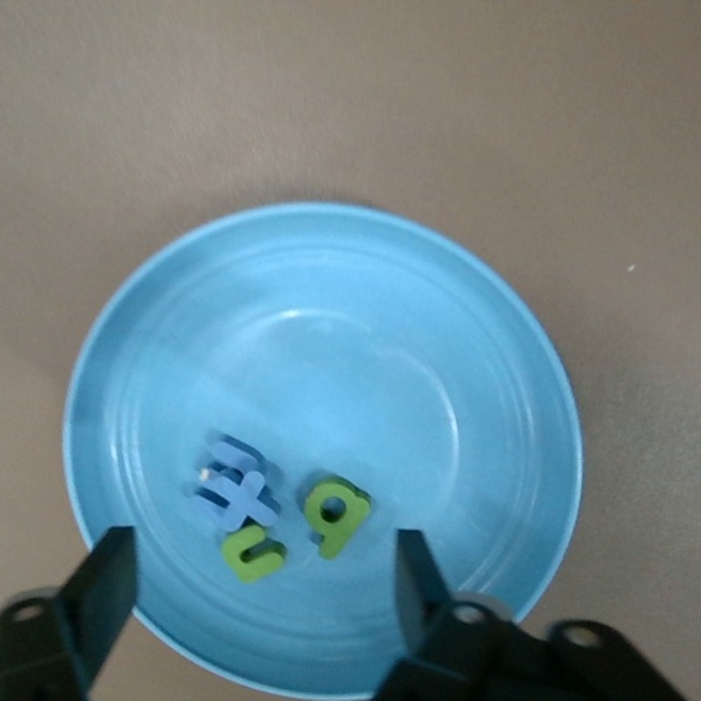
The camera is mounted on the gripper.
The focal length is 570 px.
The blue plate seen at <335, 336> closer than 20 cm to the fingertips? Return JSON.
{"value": true}
